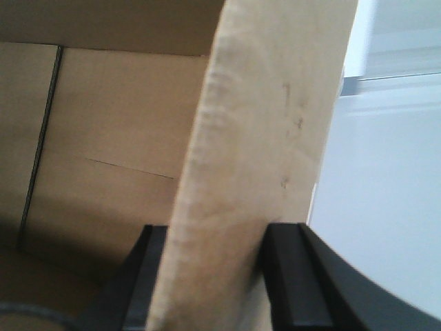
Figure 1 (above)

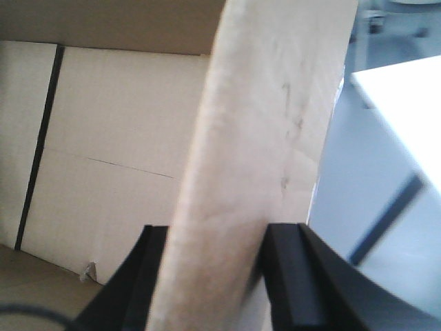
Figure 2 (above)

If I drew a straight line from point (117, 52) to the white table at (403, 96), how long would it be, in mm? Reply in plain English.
Somewhere around 633 mm.
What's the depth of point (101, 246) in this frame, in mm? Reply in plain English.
Its depth is about 369 mm.
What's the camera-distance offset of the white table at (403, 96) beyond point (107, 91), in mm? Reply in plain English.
Around 367 mm deeper.
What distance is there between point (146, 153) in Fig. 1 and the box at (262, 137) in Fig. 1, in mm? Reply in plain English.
It comes to 279 mm.
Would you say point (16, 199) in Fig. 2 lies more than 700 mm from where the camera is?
no
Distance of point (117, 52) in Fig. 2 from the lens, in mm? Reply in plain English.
It's roughly 383 mm from the lens.
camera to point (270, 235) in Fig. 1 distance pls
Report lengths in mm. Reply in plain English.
Roughly 98 mm from the viewpoint.
